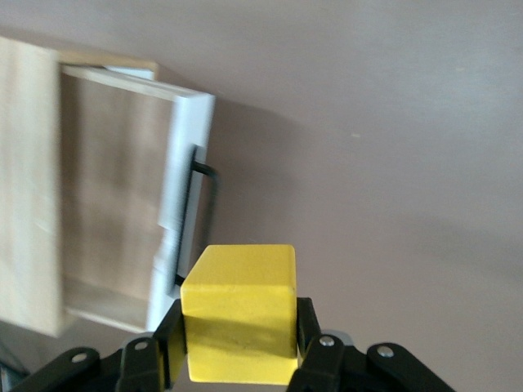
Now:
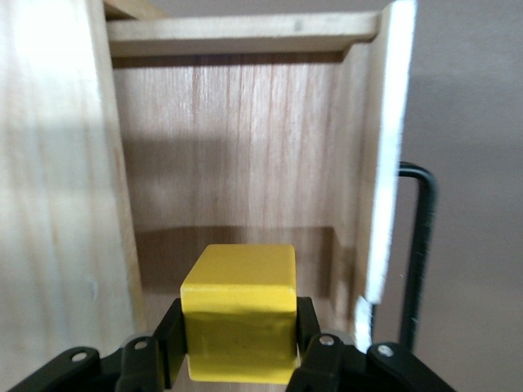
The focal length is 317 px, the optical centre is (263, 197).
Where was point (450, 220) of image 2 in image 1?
[290, 210]
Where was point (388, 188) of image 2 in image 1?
[174, 172]
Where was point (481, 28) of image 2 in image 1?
[323, 92]
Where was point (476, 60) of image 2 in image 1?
[318, 111]
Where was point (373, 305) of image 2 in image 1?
[176, 230]
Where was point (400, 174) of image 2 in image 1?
[201, 168]
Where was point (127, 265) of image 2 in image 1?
[54, 179]
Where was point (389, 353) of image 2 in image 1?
on the gripper
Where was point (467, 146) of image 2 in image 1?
[306, 164]
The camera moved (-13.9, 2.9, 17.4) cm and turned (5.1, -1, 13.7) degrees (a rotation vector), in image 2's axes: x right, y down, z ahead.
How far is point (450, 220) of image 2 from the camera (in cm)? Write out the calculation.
Match in image 1: (290, 210)
Lens distortion: small
Corrected for the turn = (290, 210) rotated by (-5.1, 1, -13.7) degrees = (301, 231)
Disparity in x = 301 − 450 = -149 px
Pixels from centre = 301 − 263 = 38 px
Depth = (focal length × move right − pixels from centre × move ahead) ÷ disparity = (317 × (-13.9) − 38 × 17.4) ÷ (-149) = (-4406.3 − 661.2) ÷ (-149) = -5067.5 ÷ (-149) = 34.0 cm
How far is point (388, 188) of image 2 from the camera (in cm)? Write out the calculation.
Match in image 1: (174, 172)
Lens distortion: small
Corrected for the turn = (174, 172) rotated by (-5.1, 1, -13.7) degrees = (180, 221)
Disparity in x = 180 − 388 = -208 px
Pixels from centre = 180 − 263 = -83 px
Depth = (focal length × move right − pixels from centre × move ahead) ÷ disparity = (317 × (-13.9) − (-83) × 17.4) ÷ (-208) = (-4406.3 − (-1444.2)) ÷ (-208) = -2962.1 ÷ (-208) = 14.2 cm
